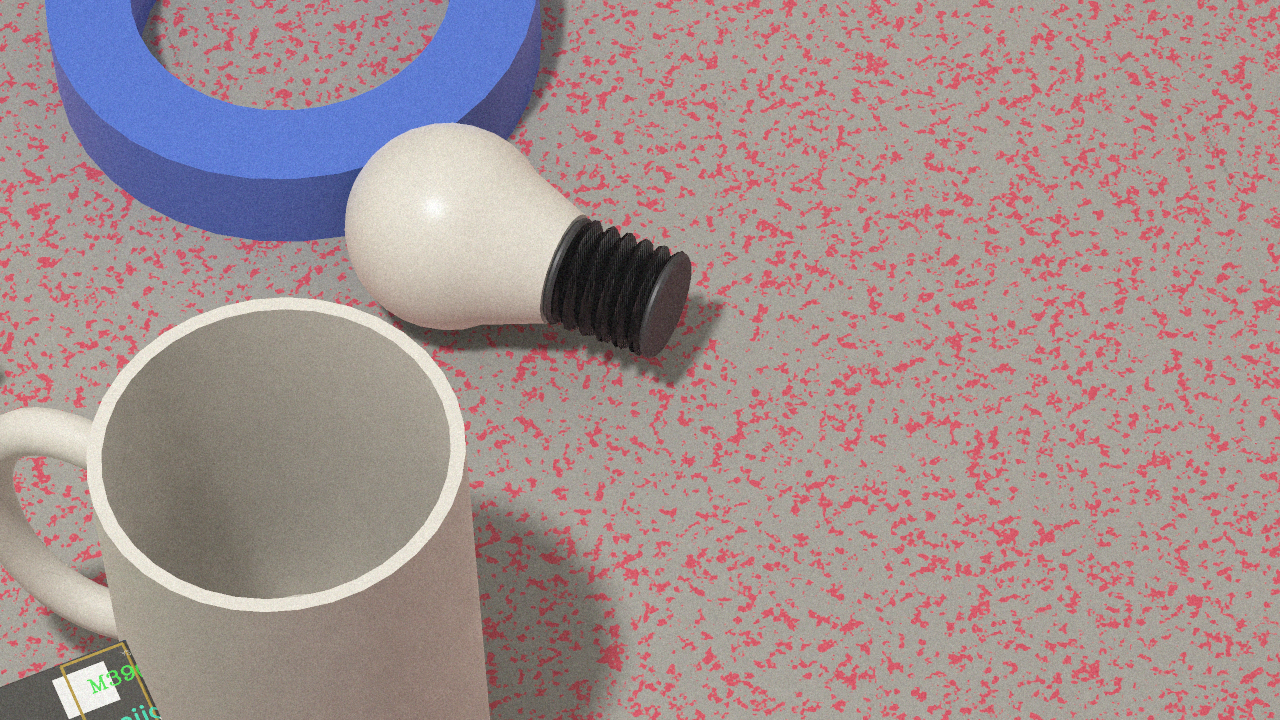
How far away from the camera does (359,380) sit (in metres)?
1.06

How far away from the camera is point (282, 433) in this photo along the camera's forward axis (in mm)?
1080

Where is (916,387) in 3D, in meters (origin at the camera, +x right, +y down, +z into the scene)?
(0.063, 0.006, 1.165)

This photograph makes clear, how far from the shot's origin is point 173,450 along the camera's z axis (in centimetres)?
106.6

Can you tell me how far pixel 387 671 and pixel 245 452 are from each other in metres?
0.07

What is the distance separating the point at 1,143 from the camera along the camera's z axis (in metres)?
1.21

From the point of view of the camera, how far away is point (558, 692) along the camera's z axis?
1.12 meters

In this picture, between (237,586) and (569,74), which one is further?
(569,74)

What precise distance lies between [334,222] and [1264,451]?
0.22m

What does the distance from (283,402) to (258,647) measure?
0.246 ft

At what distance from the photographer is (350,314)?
3.421 ft

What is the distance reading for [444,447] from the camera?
1045 millimetres

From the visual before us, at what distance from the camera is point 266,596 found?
112.9cm

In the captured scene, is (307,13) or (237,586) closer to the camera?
(237,586)

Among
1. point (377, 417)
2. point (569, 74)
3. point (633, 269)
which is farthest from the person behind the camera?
point (569, 74)

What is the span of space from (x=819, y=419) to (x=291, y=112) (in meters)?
0.14

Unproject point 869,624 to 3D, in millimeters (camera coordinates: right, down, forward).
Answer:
(50, 58, 1128)
